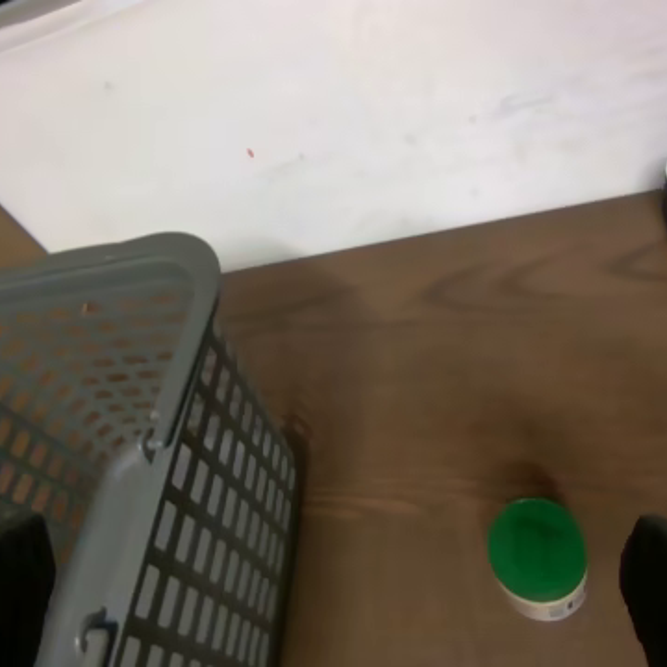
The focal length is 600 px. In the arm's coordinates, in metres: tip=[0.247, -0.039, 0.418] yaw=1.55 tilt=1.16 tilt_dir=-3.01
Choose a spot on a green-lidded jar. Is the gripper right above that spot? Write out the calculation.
Green-lidded jar: at (536, 556)
Where the gripper would land: below the picture
Error right in the picture: about 0.035 m
Error up in the picture: about 0.107 m
Picture right, in the arm's axes = (cos(yaw), sin(yaw)) = (cos(1.55), sin(1.55)) = (0.021, 1.000)
Picture up, in the arm's axes = (-sin(yaw), cos(yaw)) = (-1.000, 0.021)
Move = error right * picture right + error up * picture up = 0.035 * (0.021, 1.000) + 0.107 * (-1.000, 0.021) = (-0.106, 0.037) m
Goal = tip + move = (0.247, -0.039) + (-0.106, 0.037) = (0.141, -0.002) m
Distance to move = sqrt((-0.106)^2 + 0.037^2) = 0.112 m
Lined up (within 0.02 m)? 0.112 >= 0.02, so no
